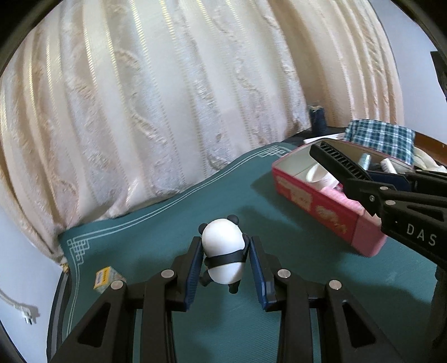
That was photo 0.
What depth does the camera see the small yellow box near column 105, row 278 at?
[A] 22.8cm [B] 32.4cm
[A]
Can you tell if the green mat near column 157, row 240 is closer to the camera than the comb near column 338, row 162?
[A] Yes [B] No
[B]
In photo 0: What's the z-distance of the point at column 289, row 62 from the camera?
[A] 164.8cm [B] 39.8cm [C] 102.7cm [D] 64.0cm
[B]
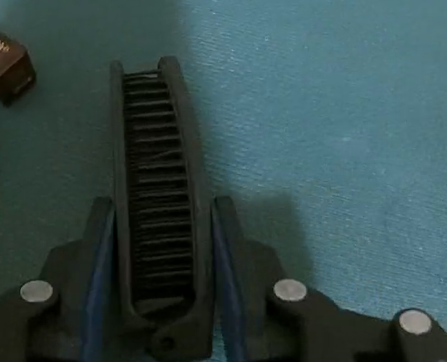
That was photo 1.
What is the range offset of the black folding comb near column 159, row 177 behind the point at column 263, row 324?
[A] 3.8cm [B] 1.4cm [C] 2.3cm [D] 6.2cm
[A]
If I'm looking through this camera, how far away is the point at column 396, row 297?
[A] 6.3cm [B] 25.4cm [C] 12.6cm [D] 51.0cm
[C]
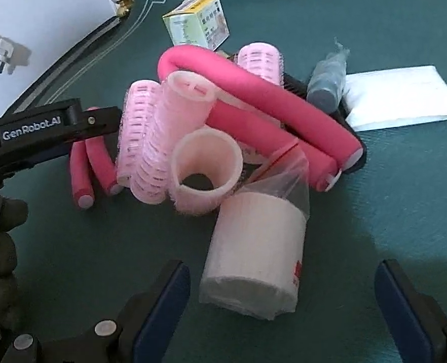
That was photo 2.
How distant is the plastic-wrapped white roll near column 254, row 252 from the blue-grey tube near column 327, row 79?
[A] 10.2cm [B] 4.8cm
[A]
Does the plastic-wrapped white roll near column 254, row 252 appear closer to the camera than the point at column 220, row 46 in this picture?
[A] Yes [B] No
[A]
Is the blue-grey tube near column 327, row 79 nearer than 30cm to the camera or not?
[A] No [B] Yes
[B]
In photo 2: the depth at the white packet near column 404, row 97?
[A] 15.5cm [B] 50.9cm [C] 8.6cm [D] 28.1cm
[A]
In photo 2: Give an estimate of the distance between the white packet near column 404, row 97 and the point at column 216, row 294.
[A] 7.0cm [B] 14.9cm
[B]
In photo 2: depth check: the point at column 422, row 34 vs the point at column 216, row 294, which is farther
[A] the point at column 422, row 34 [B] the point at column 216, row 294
[A]
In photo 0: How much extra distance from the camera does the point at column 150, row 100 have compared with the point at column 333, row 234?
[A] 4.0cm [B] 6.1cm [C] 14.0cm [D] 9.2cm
[D]
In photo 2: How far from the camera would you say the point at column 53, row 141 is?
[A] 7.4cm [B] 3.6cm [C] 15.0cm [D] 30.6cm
[C]
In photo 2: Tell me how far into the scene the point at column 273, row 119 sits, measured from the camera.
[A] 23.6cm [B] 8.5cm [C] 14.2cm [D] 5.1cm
[C]
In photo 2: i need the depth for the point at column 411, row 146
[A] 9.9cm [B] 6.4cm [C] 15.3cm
[C]
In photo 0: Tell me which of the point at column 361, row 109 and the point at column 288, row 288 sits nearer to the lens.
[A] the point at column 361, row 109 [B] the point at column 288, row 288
[B]
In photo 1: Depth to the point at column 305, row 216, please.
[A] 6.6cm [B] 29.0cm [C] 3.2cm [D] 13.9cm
[D]
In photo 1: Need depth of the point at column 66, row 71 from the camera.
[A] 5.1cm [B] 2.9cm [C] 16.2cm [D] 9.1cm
[C]
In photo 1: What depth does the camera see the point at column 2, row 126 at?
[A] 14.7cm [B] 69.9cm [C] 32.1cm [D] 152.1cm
[A]
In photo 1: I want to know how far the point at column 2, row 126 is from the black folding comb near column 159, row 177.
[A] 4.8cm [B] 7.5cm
[B]
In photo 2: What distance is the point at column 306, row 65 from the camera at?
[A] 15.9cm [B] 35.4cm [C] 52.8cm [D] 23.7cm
[D]
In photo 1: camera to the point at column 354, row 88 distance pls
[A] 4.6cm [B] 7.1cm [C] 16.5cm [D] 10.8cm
[C]
